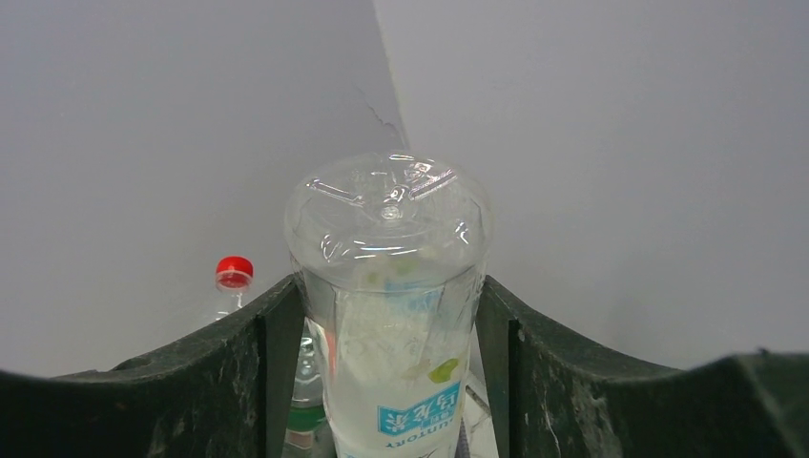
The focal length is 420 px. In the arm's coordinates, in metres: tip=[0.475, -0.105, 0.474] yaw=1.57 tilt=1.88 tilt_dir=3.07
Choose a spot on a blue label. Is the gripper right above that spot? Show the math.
Blue label: at (433, 410)
Spot straight below the gripper: (388, 282)
Gap right in the image ≈ 0.008 m
Gap up in the image ≈ -0.031 m
Image right, in the arm's axes = (cos(yaw), sin(yaw)) = (cos(1.57), sin(1.57)) = (0.001, 1.000)
Image up, in the arm's axes = (-sin(yaw), cos(yaw)) = (-1.000, 0.001)
Move = gap right · image right + gap up · image up = 0.008 · (0.001, 1.000) + (-0.031) · (-1.000, 0.001) = (0.031, 0.008) m
New position = tip + move = (0.475, -0.105) + (0.031, 0.008) = (0.506, -0.097) m
Length of the move = √(0.031² + 0.008²) = 0.032 m
Lined up (within 0.02 m)? 0.032 ≥ 0.02, so no
